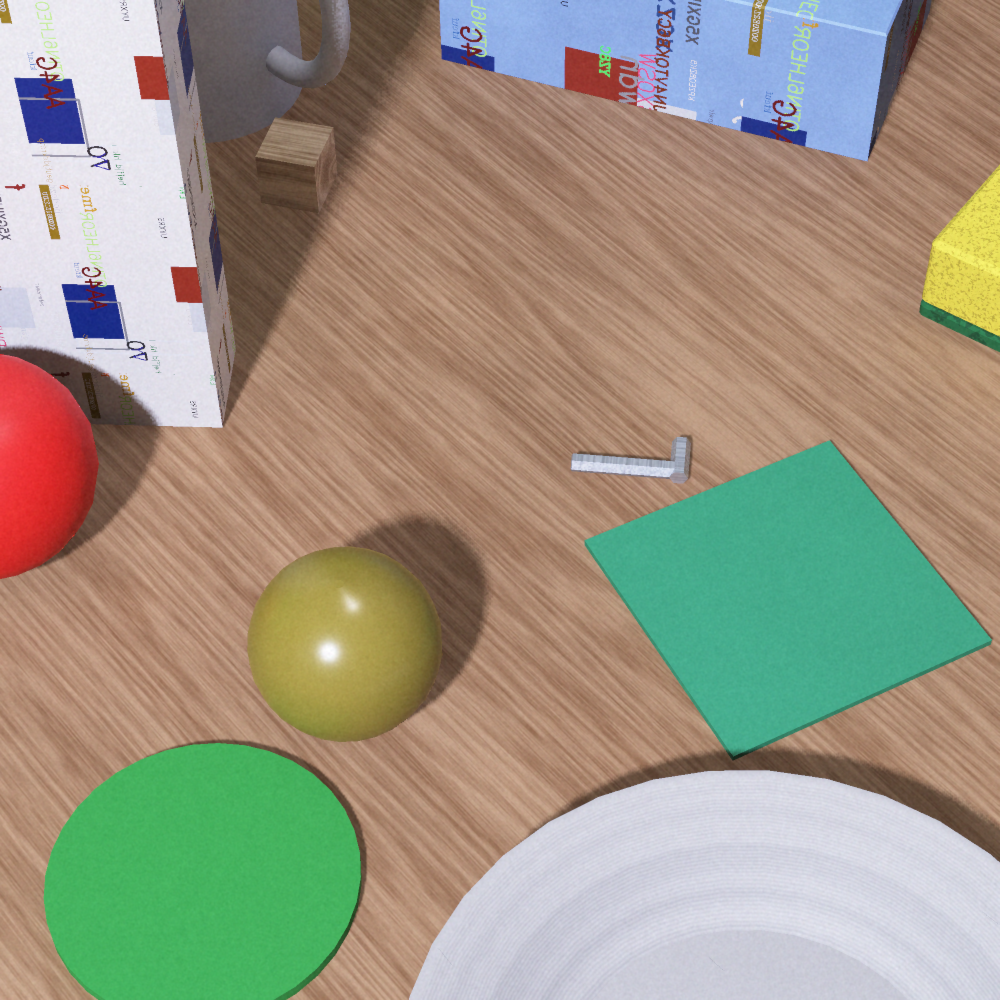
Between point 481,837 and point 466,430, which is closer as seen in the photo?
point 481,837

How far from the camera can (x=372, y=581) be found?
2.026ft

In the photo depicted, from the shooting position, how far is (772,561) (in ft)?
2.256

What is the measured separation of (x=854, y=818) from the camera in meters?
0.608

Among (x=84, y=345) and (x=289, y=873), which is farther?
(x=84, y=345)

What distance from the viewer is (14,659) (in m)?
0.669

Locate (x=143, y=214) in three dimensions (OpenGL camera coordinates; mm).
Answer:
(-107, 86, -656)

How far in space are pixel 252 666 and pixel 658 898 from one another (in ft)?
0.435

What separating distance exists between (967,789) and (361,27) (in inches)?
15.89

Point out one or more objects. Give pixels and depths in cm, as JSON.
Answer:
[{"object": "ball", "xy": [344, 644], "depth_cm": 60.9}, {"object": "coaster", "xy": [203, 878], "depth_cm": 61.5}]

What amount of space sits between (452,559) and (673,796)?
122mm

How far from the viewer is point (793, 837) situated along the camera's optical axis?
1.997ft

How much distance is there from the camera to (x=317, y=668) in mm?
609

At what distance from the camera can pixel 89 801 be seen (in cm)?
63.2

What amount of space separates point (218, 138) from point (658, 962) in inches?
14.80

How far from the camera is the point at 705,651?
66.6 centimetres

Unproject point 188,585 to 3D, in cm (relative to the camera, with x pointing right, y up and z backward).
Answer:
(-9.8, -2.7, -68.7)

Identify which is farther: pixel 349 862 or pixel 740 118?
pixel 740 118
